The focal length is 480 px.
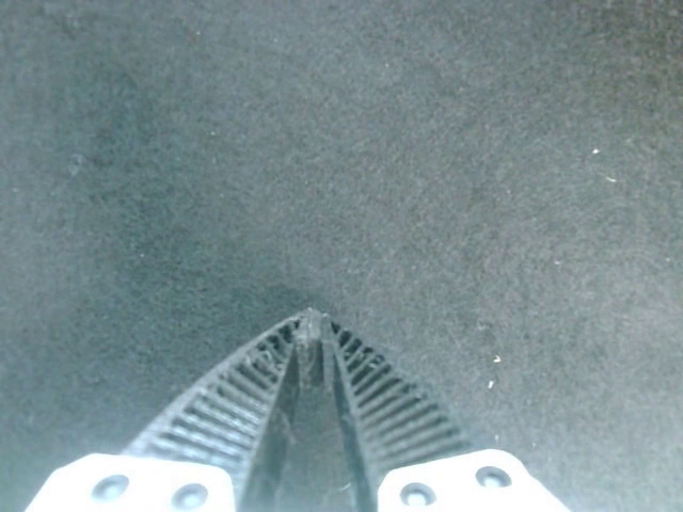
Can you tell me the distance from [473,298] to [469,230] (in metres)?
0.021

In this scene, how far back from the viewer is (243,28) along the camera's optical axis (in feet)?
0.525

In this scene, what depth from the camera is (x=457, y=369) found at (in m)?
0.145

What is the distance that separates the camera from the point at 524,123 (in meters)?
0.151

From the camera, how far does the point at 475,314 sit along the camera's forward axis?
0.146m

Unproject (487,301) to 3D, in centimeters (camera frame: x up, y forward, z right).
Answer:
(-1.4, 14.6, 3.9)

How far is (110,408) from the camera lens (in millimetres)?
148

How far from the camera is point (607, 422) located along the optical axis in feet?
0.468

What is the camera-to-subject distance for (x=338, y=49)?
15.7cm

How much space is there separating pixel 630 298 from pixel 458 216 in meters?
0.056

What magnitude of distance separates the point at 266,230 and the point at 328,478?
77 millimetres

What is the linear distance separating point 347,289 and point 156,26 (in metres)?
0.110

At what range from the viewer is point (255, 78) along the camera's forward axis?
158 millimetres

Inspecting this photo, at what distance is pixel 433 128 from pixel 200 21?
0.282 ft

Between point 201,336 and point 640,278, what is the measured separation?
0.440 ft

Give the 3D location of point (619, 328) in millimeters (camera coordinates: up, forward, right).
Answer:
(-21, 144, 77)

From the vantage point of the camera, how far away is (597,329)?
0.474ft

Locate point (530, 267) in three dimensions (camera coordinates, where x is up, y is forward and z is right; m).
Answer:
(-0.003, 0.146, 0.052)
